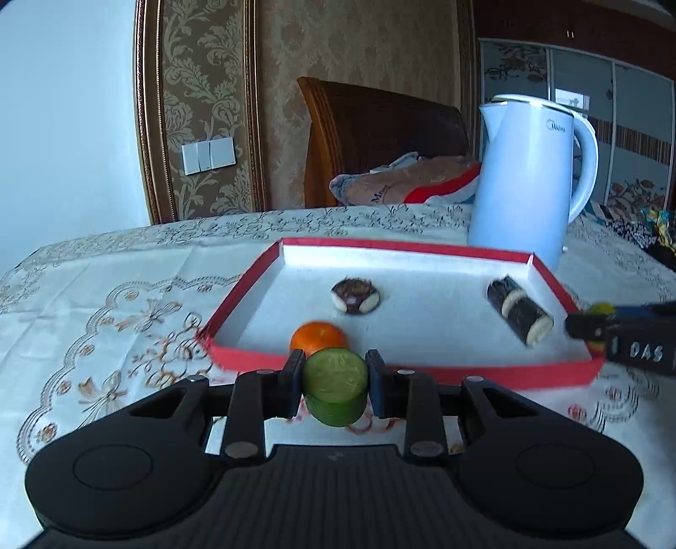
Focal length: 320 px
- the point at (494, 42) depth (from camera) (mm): 2411
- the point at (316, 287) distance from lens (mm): 337
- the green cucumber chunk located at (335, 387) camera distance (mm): 124
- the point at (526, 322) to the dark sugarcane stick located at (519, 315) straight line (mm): 11
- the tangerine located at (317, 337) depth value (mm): 220
